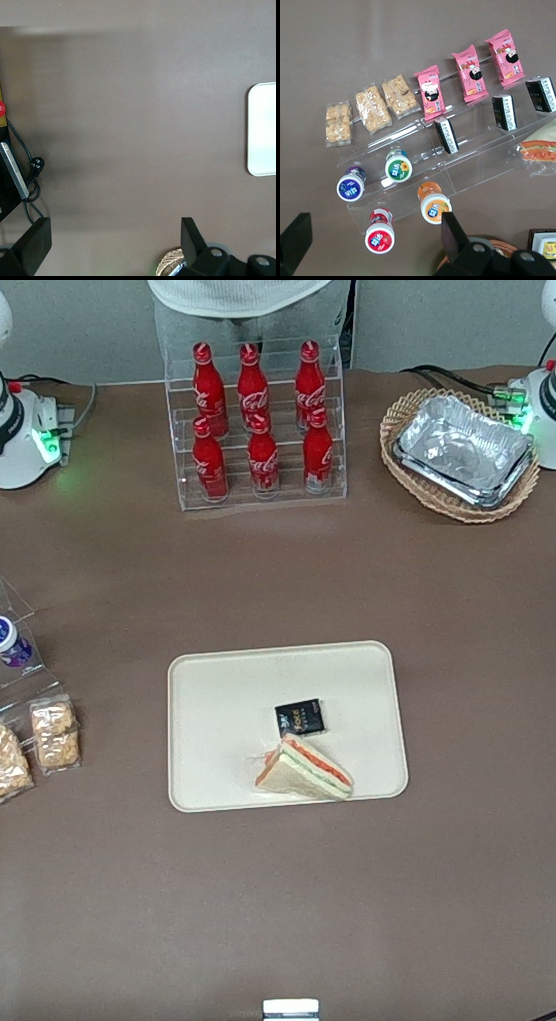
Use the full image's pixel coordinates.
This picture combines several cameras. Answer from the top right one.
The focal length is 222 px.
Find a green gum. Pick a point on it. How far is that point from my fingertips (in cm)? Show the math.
Where the fingertips would meet: pixel (378, 214), depth ≈ 15.5 cm
Green gum: pixel (398, 164), depth ≈ 45.0 cm
Forward = object depth - fingertip depth = 45.0 - 15.5 = 29.5 cm
Right of the fingertips ≈ 2.2 cm
Down from the fingertips ≈ 0.0 cm
Straight-line distance = √(forward² + right² + down²) = √(29.5² + 2.2² + 0.0²) = 29.6 cm
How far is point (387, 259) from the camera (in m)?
0.667
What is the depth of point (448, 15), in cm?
56.1
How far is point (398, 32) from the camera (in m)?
0.566
